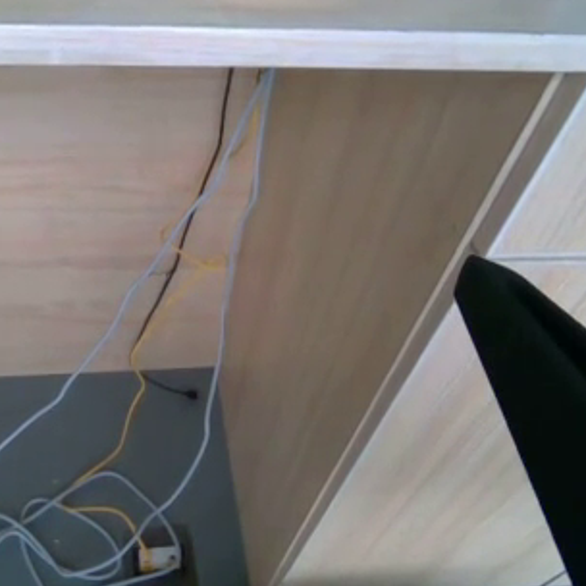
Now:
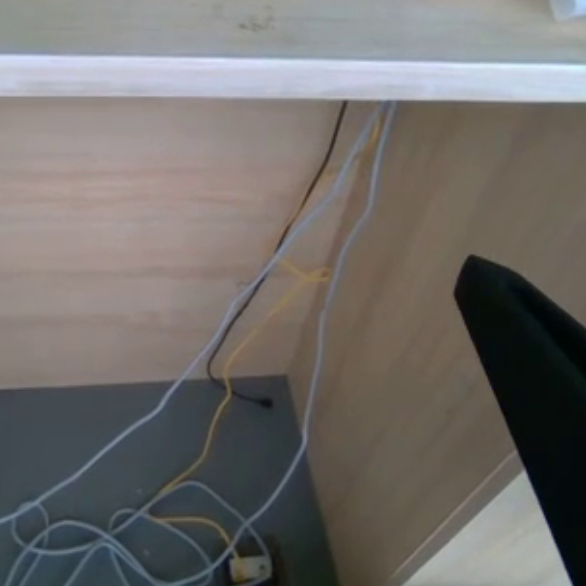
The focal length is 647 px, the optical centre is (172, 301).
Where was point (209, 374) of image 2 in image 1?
[130, 366]
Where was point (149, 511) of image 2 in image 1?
[62, 501]
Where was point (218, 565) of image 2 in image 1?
[125, 554]
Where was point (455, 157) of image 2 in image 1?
[314, 142]
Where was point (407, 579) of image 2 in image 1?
[290, 568]
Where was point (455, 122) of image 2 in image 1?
[314, 107]
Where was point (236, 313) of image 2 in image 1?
[152, 303]
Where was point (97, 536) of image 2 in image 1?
[7, 525]
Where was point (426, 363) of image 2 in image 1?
[299, 351]
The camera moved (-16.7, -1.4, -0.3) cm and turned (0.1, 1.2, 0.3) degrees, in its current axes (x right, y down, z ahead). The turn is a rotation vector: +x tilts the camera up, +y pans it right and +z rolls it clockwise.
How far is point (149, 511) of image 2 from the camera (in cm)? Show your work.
Match in image 1: (62, 501)
Lens distortion: small
Without the rotation = (62, 501) rotated by (-0.1, -1.2, -0.3) degrees = (49, 504)
Disparity in x = 49 - 149 = -100 px
Pixels from centre = 49 - 172 = -123 px
Depth = (focal length × move right - pixels from centre × move ahead) / disparity = (647 × (-16.7) - (-123) × (-0.3)) / (-100) = (-10804.9 - 36.9) / (-100) = -10841.8 / (-100) = 108.4 cm
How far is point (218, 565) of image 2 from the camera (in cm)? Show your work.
Match in image 1: (125, 554)
Lens distortion: small
Without the rotation = (125, 554) rotated by (-0.1, -1.2, -0.3) degrees = (113, 556)
Disparity in x = 113 - 218 = -105 px
Pixels from centre = 113 - 172 = -59 px
Depth = (focal length × move right - pixels from centre × move ahead) / disparity = (647 × (-16.7) - (-59) × (-0.3)) / (-105) = (-10804.9 - 17.7) / (-105) = -10822.6 / (-105) = 103.1 cm
